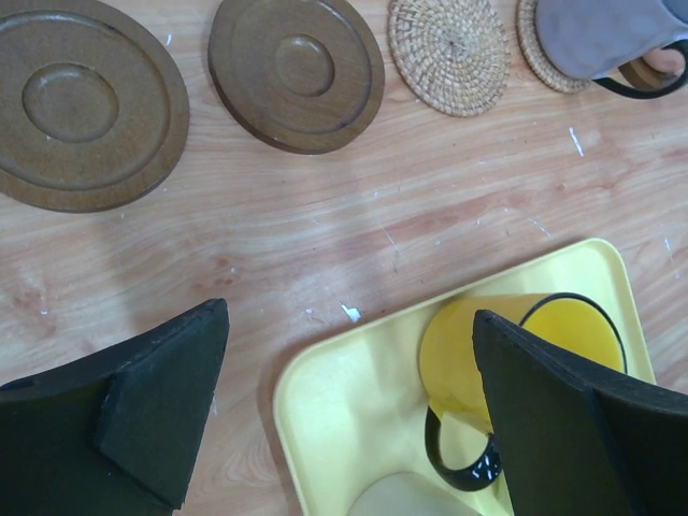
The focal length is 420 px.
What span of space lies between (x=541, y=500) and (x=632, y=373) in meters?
0.33

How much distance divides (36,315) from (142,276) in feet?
0.16

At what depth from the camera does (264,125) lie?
0.24 metres

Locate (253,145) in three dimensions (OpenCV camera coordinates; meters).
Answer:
(-0.058, -0.069, 0.248)

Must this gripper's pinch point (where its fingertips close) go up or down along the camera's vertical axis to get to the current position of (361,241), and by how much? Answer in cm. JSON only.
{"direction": "up", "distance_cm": 3.2}

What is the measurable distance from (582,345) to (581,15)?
0.24 m

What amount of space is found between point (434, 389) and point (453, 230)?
0.11m

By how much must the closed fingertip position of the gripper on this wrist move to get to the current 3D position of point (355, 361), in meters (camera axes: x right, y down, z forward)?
(0.004, 0.043, 0.111)

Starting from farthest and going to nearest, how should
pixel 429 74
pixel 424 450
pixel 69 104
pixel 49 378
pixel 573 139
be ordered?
pixel 573 139
pixel 429 74
pixel 424 450
pixel 69 104
pixel 49 378

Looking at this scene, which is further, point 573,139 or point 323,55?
point 573,139

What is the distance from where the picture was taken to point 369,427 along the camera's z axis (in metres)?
0.26

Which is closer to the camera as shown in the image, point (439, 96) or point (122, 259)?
point (122, 259)

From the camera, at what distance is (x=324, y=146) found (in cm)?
25.5

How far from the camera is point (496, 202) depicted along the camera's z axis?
31.7 cm

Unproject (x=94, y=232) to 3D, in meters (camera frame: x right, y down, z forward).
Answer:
(-0.131, -0.015, 0.212)

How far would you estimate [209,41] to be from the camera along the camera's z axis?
0.770 feet

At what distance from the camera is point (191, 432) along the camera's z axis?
0.12 meters

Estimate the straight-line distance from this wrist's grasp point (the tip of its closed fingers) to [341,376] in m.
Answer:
0.12

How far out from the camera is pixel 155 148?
0.719 ft

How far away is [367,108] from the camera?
0.881ft

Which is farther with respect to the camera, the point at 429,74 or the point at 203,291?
the point at 429,74

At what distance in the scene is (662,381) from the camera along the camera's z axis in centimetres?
37.6

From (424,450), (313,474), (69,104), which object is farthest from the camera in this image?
(424,450)

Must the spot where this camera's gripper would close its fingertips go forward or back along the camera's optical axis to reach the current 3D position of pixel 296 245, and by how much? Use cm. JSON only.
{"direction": "forward", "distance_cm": 10.4}

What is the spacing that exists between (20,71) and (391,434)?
0.922 feet

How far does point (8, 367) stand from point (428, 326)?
0.753 ft

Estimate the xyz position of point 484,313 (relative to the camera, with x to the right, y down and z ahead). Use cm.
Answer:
(4.4, 1.7, 13.7)
